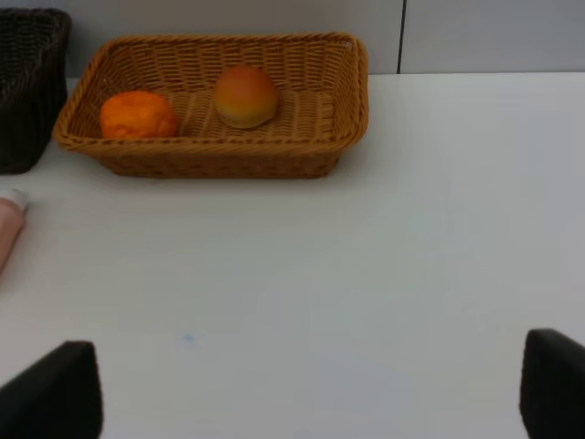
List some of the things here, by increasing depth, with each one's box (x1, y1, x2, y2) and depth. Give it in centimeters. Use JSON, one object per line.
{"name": "orange fruit", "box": [100, 91, 177, 138], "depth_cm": 51.7}
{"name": "round bread bun", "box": [213, 66, 278, 129], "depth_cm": 56.0}
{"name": "black wicker basket", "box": [0, 8, 71, 174], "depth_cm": 61.9}
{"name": "brown wicker basket", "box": [54, 33, 368, 178], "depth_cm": 62.3}

